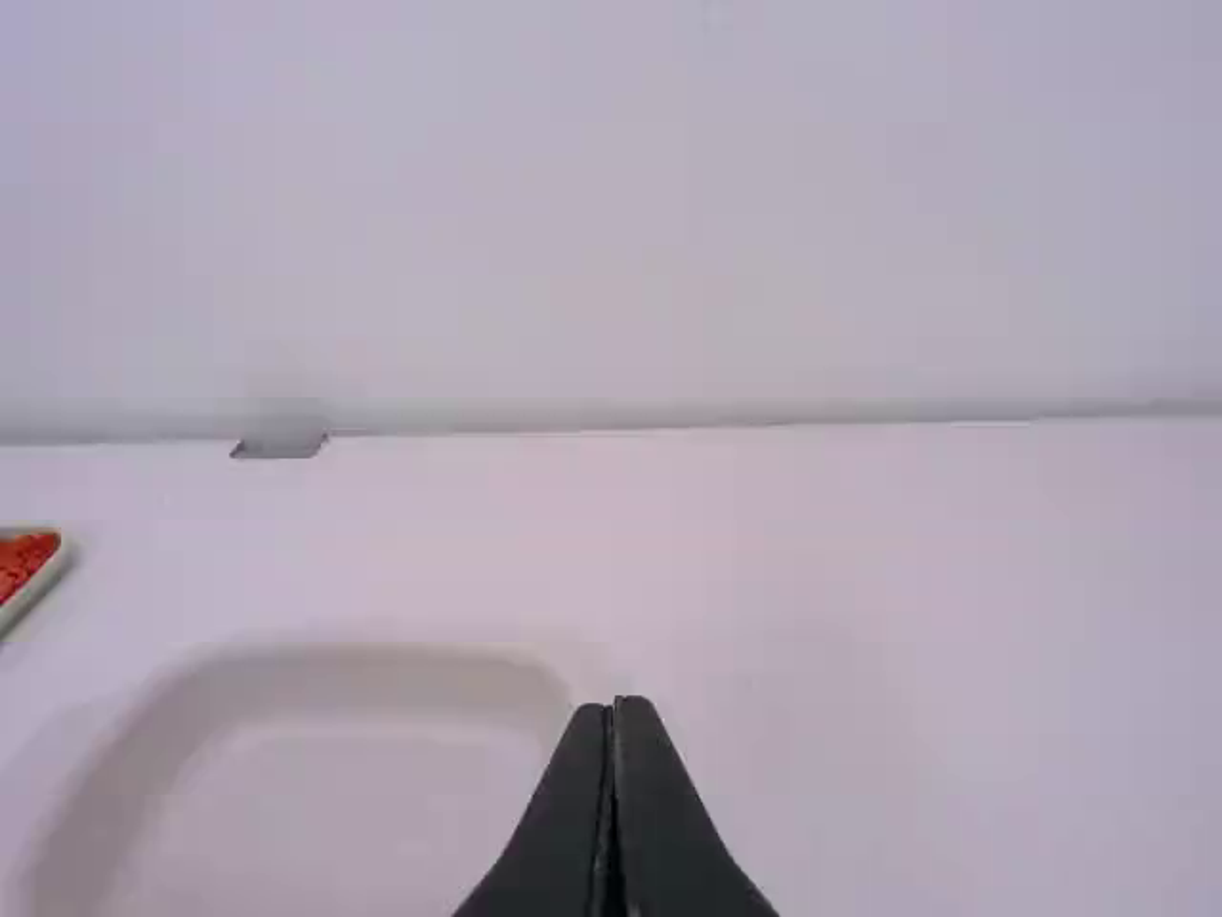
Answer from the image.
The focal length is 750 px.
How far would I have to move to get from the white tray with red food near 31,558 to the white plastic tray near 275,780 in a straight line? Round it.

24 cm

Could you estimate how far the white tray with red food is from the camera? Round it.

42 cm

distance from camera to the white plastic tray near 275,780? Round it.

31 cm

